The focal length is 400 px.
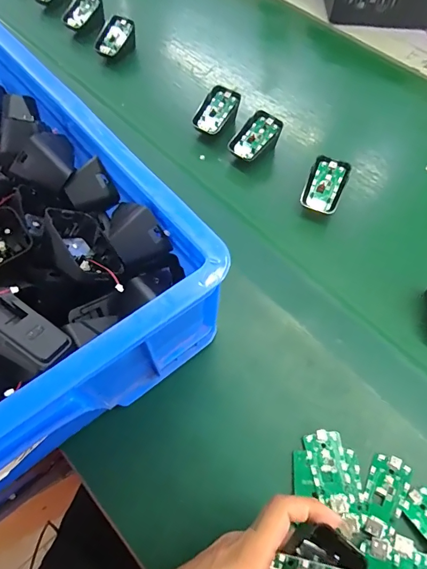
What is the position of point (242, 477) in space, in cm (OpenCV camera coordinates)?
(2.6, 17.4, 36.1)

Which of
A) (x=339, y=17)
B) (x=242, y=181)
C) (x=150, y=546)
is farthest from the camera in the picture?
(x=339, y=17)

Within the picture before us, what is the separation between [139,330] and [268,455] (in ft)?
0.629

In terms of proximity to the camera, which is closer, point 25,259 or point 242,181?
point 25,259

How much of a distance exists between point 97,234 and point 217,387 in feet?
0.592

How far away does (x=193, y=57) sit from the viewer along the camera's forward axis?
0.648 m

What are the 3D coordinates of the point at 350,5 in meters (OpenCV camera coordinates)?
(0.224, -0.454, 0.650)

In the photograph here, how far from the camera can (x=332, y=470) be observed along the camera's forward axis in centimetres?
34.4

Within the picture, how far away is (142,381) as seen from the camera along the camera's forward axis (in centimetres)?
37.3

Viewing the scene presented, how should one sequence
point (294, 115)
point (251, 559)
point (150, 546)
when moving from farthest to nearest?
point (294, 115)
point (150, 546)
point (251, 559)

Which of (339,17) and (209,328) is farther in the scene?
(339,17)

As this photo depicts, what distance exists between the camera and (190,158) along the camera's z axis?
530 millimetres

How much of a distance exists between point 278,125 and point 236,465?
0.404 m

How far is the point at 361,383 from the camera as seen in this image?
15.20 inches

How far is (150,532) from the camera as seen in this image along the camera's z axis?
1.125 feet

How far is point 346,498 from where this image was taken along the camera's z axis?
13.07 inches

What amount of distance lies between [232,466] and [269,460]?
0.113 ft

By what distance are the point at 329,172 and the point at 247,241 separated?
136mm

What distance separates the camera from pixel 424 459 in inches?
13.92

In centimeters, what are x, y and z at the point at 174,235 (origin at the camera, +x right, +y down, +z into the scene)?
(-3.1, -4.0, 32.0)

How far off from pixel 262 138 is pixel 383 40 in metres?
0.327

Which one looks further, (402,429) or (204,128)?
(204,128)

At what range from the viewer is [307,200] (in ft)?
1.569
